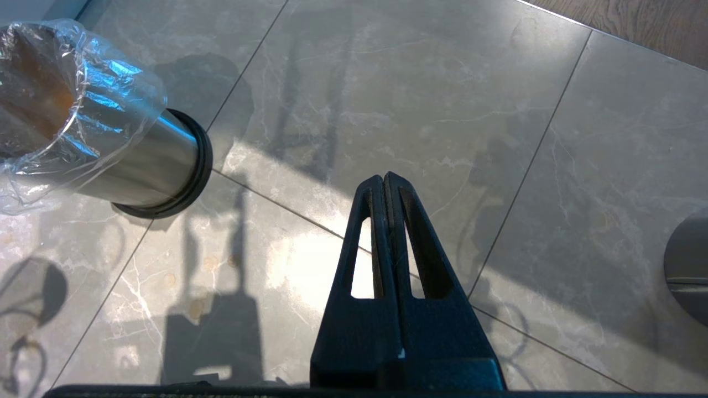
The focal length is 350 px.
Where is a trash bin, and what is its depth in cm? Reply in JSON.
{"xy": [97, 142], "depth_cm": 42.8}
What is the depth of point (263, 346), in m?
0.62
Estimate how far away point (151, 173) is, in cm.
56.9
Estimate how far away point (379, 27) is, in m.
0.72
